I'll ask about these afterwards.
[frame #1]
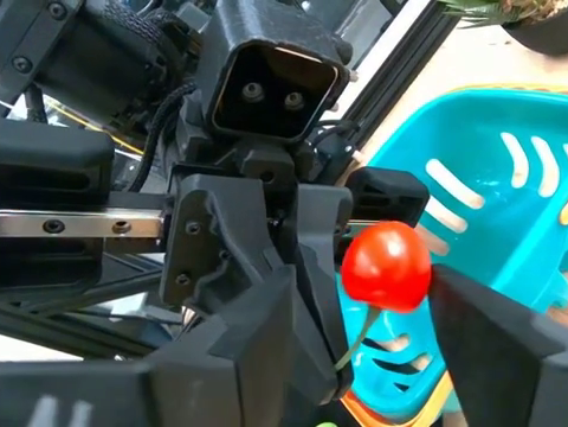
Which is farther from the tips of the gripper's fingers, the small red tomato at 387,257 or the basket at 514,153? The basket
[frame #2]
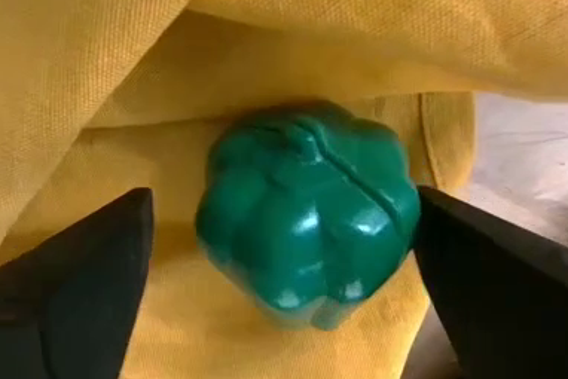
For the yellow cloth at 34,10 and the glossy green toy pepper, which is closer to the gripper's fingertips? The glossy green toy pepper
